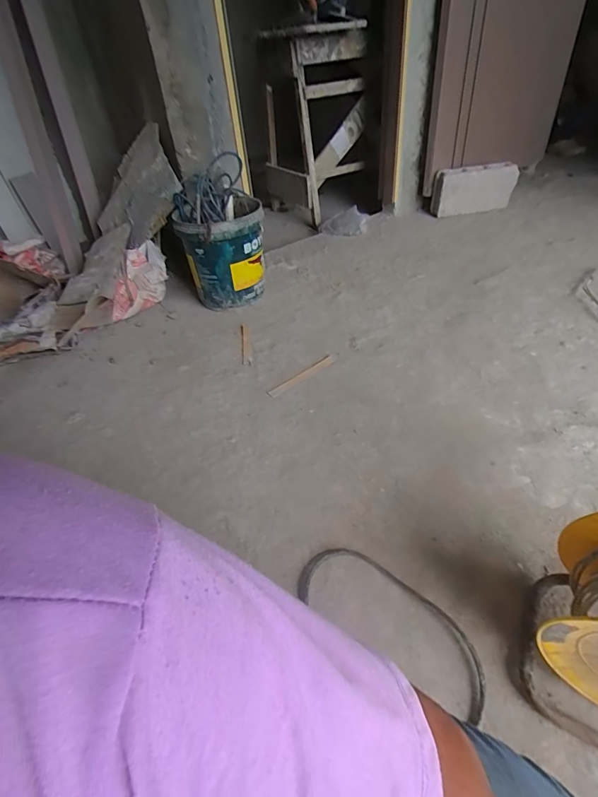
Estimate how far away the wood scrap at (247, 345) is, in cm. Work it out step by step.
Edges: (245, 325), (247, 366)
Real span ≈ 13.3 cm
Apparent span = √((247 − 245)² + (366 − 325)²) = 41 px
Focal length ≈ 400 px
Depth = focal length × real span / apparent span = 400 × 13.3 / 41 = 129.8 cm
